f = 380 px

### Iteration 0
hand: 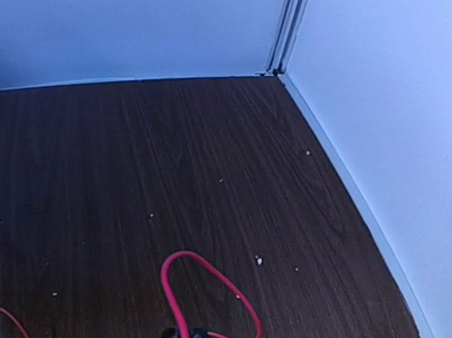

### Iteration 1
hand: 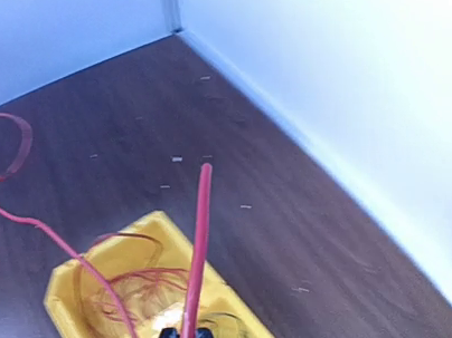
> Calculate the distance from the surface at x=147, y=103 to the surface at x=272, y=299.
42.1cm
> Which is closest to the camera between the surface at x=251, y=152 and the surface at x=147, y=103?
the surface at x=251, y=152
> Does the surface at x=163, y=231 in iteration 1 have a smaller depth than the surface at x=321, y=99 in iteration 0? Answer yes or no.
yes
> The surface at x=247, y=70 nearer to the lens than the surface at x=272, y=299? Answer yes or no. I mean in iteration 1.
no
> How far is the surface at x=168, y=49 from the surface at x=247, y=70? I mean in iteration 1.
20.1cm
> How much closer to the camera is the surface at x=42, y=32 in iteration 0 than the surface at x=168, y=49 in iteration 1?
24.5cm
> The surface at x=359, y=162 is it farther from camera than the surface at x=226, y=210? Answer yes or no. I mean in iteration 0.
yes
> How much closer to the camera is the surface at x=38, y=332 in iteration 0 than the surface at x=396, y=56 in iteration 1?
6.4cm
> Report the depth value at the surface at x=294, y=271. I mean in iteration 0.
44.7cm
